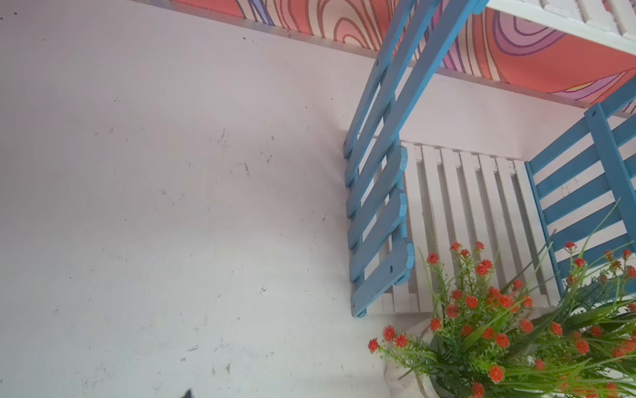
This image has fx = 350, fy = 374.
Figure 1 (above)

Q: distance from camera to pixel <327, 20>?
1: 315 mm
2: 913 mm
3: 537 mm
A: 3: 537 mm
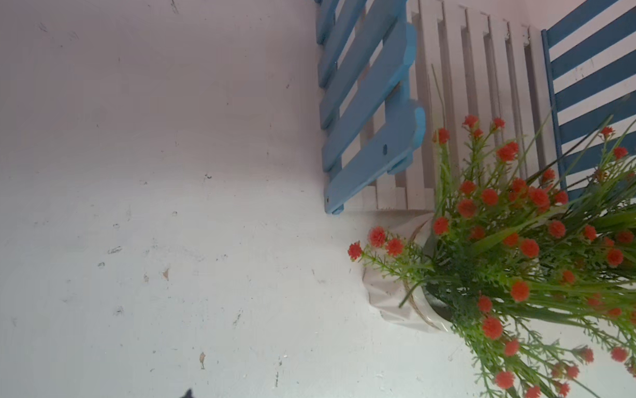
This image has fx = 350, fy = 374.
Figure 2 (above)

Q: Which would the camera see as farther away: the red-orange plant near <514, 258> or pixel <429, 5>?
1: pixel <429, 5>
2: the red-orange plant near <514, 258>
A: 1: pixel <429, 5>
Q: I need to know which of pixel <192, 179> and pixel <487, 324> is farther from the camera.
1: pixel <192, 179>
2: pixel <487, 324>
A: 1: pixel <192, 179>
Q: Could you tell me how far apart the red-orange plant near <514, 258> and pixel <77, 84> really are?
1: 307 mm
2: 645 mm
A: 1: 307 mm
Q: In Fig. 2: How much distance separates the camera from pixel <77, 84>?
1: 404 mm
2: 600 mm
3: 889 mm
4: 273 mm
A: 4: 273 mm
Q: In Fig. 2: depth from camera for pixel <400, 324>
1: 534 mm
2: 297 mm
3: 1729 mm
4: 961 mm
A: 2: 297 mm
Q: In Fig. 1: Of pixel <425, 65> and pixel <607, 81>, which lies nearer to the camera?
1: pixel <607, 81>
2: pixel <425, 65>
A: 2: pixel <425, 65>
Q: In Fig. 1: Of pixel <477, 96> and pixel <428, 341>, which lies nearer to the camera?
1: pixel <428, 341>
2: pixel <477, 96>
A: 1: pixel <428, 341>
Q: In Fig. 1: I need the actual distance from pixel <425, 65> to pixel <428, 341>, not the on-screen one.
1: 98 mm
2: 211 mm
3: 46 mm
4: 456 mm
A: 2: 211 mm
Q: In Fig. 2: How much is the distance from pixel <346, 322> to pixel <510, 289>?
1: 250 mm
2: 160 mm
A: 2: 160 mm
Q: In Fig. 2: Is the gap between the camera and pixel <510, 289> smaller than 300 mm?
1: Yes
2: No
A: 1: Yes
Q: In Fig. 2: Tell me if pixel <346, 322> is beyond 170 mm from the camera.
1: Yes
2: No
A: 1: Yes
